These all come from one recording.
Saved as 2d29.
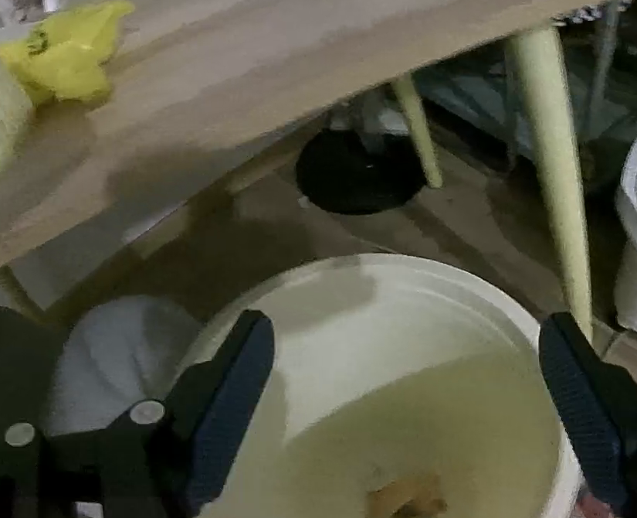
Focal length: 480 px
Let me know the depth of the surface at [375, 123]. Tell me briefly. Roughly 1.150m from the viewpoint.
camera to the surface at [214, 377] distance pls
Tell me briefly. Close to 0.098m.
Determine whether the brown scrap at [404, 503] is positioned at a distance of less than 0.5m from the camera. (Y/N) Y
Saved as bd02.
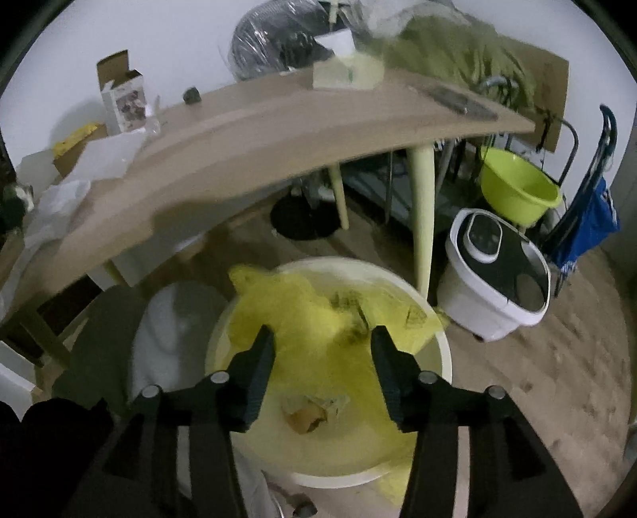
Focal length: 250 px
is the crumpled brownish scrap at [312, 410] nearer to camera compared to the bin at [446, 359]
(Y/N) N
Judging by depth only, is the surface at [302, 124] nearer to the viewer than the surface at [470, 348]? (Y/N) Y
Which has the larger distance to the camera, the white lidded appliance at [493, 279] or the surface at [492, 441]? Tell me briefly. The white lidded appliance at [493, 279] is the farther one.
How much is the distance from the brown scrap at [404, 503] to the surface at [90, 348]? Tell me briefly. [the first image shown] ~0.268m
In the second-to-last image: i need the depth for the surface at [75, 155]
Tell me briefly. Depth: 0.225m.
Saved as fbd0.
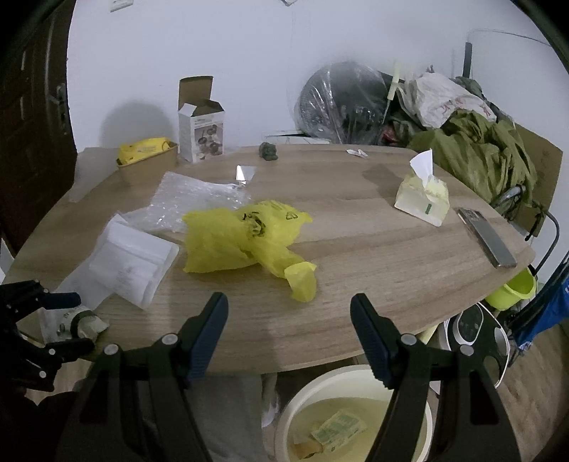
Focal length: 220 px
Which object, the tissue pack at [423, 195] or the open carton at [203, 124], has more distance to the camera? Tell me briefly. That's the open carton.
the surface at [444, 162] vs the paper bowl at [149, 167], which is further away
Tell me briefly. The surface at [444, 162] is more distant.
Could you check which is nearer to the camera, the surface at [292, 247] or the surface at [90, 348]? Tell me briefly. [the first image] The surface at [90, 348] is closer to the camera.
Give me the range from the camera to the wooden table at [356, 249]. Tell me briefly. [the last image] Depth: 0.273m.
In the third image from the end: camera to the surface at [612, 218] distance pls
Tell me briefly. It's roughly 0.928m from the lens.
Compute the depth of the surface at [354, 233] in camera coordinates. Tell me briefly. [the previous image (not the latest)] Around 1.135m.
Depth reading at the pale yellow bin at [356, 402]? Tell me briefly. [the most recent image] Looks like 0.319m.
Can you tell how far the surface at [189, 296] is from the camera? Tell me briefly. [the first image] Roughly 1.129m from the viewpoint.
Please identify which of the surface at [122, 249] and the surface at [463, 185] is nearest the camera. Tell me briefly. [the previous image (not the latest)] The surface at [122, 249] is nearer the lens.
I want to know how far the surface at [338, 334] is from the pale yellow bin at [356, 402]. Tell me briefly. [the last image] Best guess: 0.281m.
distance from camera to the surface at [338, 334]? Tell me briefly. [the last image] It's about 0.184m away.
